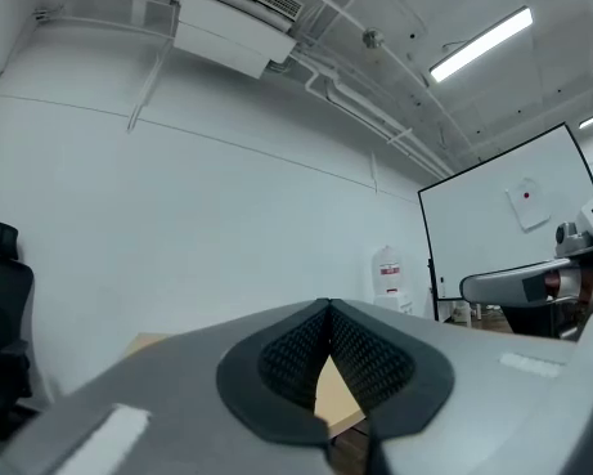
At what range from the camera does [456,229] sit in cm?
106.8

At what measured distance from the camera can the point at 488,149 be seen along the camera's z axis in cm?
293.3

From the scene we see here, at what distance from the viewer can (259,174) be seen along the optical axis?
4.750ft

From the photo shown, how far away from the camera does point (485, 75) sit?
139.2 centimetres

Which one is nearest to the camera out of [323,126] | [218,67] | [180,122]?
[180,122]

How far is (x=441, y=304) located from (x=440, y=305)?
0.057m

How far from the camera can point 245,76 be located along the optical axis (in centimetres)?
151.1

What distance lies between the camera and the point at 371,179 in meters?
2.176

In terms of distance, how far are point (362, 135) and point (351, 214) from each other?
1253 mm

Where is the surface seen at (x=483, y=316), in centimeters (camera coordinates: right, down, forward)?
(295.4, 142.3, 227.0)

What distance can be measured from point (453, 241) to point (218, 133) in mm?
1891

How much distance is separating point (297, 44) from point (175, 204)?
162.4cm

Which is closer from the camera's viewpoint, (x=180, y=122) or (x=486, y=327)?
(x=180, y=122)

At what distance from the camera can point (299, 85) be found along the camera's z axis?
1.812 meters

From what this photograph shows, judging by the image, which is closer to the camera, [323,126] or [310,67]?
[310,67]

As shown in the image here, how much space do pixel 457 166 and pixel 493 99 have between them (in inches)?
67.55

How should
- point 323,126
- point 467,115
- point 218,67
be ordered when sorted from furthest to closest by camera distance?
1. point 467,115
2. point 323,126
3. point 218,67

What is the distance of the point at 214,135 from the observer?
130.5 centimetres

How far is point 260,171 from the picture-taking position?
146.0cm

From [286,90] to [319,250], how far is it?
1.719 metres

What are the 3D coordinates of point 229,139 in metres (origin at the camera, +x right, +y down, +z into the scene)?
(-0.535, -0.736, 1.363)

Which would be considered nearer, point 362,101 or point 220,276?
point 220,276

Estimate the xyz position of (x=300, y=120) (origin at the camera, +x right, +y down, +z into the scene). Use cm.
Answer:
(1.4, -119.3, 176.8)
